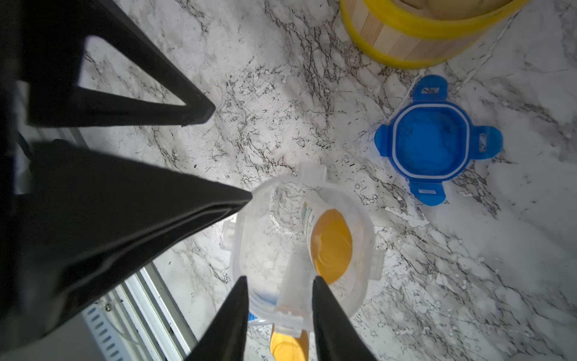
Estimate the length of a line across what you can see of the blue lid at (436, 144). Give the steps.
True size ≈ 8.8 cm
Edge pixels: (401, 110), (463, 169)
Size in pixels = sqrt((463 - 401)^2 + (169 - 110)^2) = 86 px
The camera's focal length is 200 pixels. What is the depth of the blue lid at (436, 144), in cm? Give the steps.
Depth = focal length * true size / size in pixels = 200 * 8.8 / 86 = 20.5 cm
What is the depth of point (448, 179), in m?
0.218
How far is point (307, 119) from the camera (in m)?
0.246
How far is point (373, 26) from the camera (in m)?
0.196
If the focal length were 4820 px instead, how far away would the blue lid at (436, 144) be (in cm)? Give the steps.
Depth = focal length * true size / size in pixels = 4820 * 8.8 / 86 = 493.2 cm
